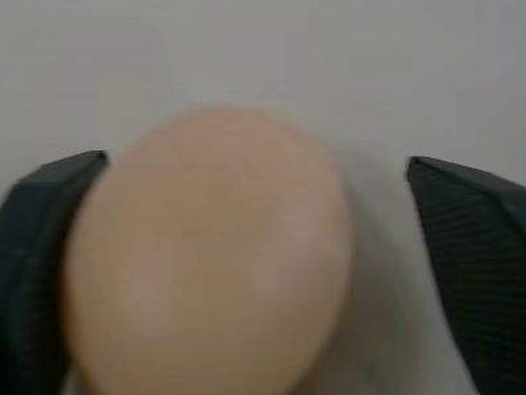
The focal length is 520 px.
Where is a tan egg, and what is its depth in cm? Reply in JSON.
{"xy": [207, 264], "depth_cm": 6.9}
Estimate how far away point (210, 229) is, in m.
0.07
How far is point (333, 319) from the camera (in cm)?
8.0
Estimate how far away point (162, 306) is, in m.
0.07
